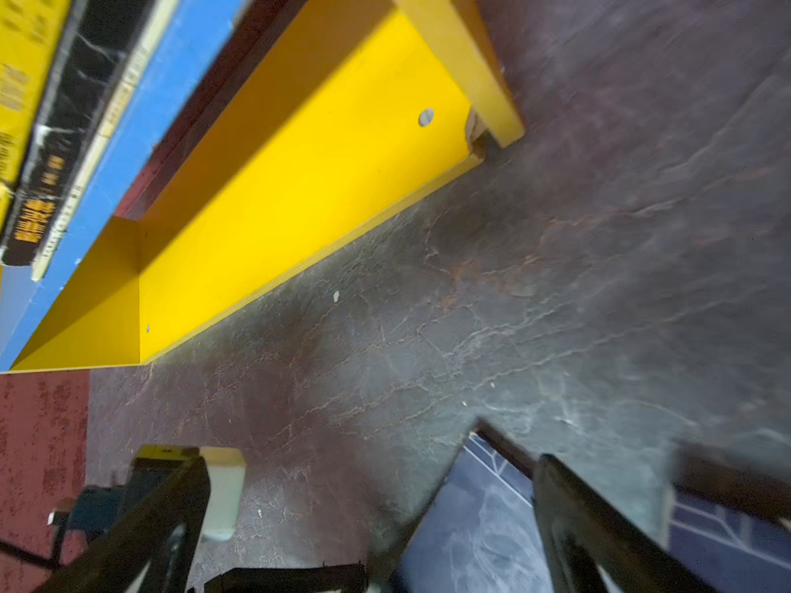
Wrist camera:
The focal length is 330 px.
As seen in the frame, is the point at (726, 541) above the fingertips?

No.

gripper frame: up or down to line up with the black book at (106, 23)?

For pointing at the black book at (106, 23), the required vertical shift in gripper coordinates is up.

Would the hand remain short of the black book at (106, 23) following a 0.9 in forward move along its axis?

yes

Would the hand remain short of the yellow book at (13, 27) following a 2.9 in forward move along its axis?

no

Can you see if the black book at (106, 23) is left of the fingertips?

yes

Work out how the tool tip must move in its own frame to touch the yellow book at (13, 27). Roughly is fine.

The gripper should go 9 cm to the left, 11 cm up and 4 cm forward.

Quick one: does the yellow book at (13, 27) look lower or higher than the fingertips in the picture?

The yellow book at (13, 27) is higher in the picture.

